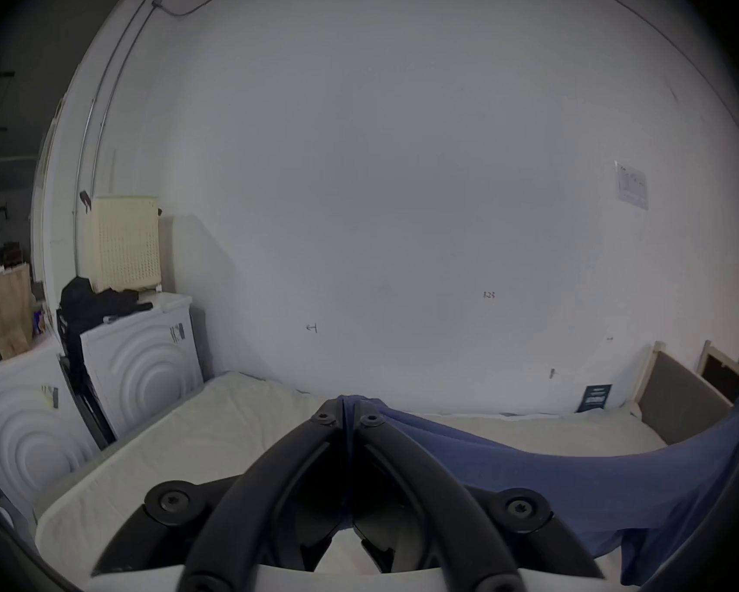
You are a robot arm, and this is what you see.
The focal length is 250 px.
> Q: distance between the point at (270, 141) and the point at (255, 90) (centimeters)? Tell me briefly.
Estimated: 31.9 cm.
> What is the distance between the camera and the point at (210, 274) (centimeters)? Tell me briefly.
102.8 cm, roughly.
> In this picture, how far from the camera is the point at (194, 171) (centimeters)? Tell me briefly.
Close to 93.5 cm.
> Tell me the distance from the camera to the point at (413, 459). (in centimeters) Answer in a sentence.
It's roughly 6.4 cm from the lens.
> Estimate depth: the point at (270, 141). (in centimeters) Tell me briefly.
Around 82.9 cm.
